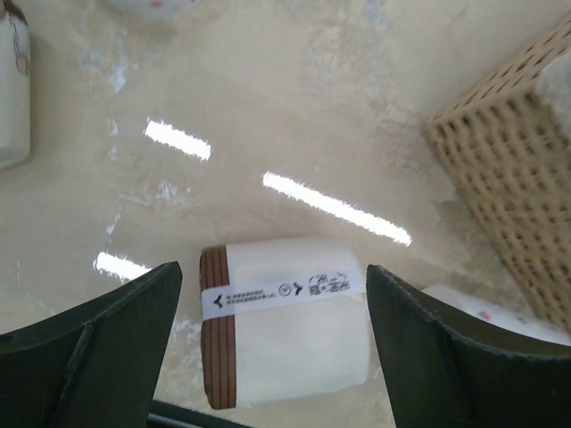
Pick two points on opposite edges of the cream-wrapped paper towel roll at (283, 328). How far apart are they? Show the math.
True span ≈ 10.6 cm
Edge pixels: (276, 241), (290, 397)
Span in the image = sqrt((290 - 276)^2 + (397 - 241)^2) = 157 px
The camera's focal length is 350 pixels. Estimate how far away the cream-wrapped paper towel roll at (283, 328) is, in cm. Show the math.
Distance from the camera = focal length * true span / span in the image = 350 * 10.6 / 157 = 23.6 cm
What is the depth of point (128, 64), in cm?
30.1
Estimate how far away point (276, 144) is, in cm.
32.7
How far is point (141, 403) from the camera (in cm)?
10.9
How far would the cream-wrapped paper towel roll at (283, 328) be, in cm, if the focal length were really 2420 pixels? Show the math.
Distance from the camera = focal length * true span / span in the image = 2420 * 10.6 / 157 = 163.4 cm
